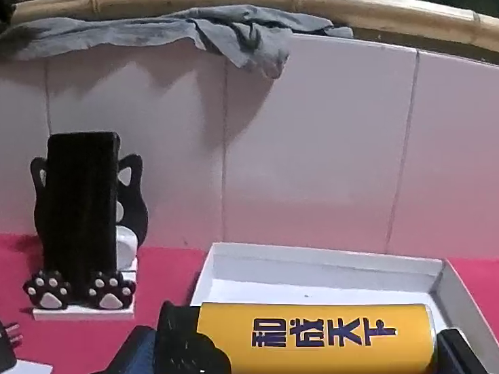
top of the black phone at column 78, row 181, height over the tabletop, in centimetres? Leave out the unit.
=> 13.3
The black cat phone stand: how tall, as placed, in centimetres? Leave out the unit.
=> 13.2
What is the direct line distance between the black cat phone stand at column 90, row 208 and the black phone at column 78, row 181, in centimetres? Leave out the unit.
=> 2.9
